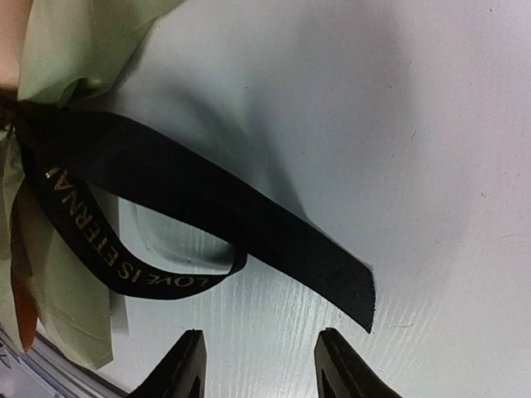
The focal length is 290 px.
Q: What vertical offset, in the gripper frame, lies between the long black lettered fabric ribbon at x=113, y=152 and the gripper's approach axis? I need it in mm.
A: 63 mm up.
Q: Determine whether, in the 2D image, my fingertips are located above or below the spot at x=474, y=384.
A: Above.
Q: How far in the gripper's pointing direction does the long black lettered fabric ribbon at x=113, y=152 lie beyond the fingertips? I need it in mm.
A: 24 mm.
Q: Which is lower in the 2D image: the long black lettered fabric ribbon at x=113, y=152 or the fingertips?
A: The fingertips.
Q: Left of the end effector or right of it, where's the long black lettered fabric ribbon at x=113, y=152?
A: Left.
